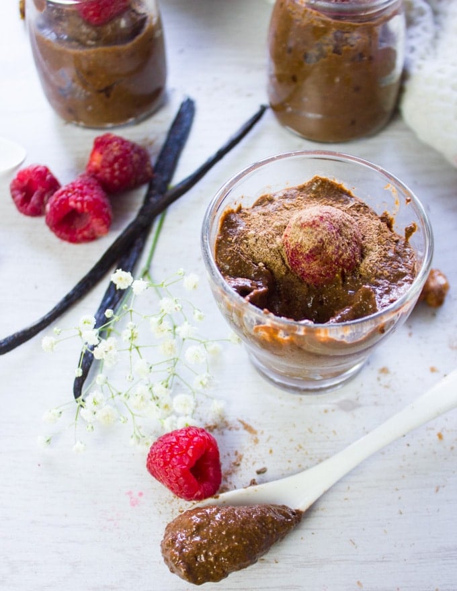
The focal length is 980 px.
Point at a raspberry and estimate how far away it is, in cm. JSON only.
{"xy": [321, 244], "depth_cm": 28.6}
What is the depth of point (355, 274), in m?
0.296
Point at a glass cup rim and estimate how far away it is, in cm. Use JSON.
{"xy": [301, 323], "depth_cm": 27.7}
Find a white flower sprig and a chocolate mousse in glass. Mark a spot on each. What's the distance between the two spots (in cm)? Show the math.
White flower sprig: at (142, 363), depth ≈ 30.7 cm
Chocolate mousse in glass: at (314, 263), depth ≈ 28.9 cm
Gap in the image plane ≈ 6.0 cm
Depth gap = 30.7 − 28.9 = 1.8 cm
Distance = √(gap in the image plane² + depth gap²) = √(6.0² + 1.8²) = 6.3 cm
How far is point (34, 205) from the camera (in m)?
0.362
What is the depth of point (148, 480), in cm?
30.4
